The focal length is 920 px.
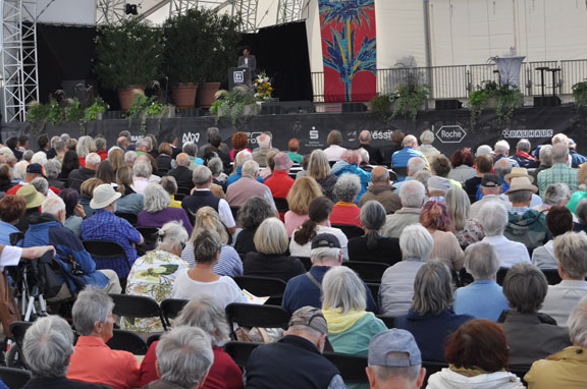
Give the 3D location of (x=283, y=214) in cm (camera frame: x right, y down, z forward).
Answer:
(-9, 17, 801)

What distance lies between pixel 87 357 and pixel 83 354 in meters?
0.02

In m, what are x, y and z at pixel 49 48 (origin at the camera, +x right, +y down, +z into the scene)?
(-5.73, -3.43, 21.07)

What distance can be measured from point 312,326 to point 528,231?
3330mm

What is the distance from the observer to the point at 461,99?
21.3m

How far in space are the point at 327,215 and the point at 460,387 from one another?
9.31 ft

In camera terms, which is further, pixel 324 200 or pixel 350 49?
pixel 350 49

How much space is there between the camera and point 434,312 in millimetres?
4162

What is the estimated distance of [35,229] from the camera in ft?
20.5

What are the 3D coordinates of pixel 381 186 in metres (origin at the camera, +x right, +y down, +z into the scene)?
(0.74, -0.07, 7.87)

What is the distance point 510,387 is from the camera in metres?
3.39

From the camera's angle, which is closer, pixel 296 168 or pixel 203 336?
pixel 203 336

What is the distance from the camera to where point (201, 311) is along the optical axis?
12.8ft

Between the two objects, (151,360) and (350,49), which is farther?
(350,49)

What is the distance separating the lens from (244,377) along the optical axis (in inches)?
167

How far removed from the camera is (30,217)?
21.0 feet

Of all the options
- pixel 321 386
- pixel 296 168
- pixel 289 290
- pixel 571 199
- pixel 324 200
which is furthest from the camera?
pixel 296 168

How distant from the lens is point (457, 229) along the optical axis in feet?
21.1

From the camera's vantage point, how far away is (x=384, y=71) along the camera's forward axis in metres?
23.3

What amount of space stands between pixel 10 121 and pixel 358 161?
41.8 feet

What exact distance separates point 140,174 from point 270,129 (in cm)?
777

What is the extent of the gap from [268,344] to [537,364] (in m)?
1.03

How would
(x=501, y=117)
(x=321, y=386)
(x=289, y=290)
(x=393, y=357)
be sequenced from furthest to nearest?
(x=501, y=117) > (x=289, y=290) > (x=321, y=386) > (x=393, y=357)
